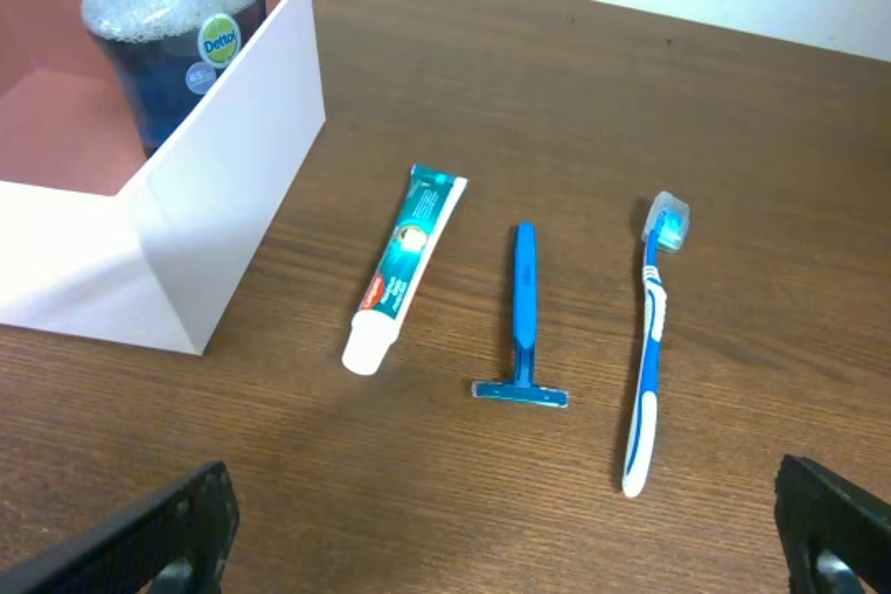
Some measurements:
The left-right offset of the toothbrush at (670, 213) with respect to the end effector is 0.106 meters right.
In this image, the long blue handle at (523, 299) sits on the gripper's right.
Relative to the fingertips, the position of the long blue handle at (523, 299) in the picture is higher.
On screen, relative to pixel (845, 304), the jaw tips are lower.
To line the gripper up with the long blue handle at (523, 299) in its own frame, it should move 0.015 meters right and 0.040 meters down.
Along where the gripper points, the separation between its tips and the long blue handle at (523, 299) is 0.167 meters.
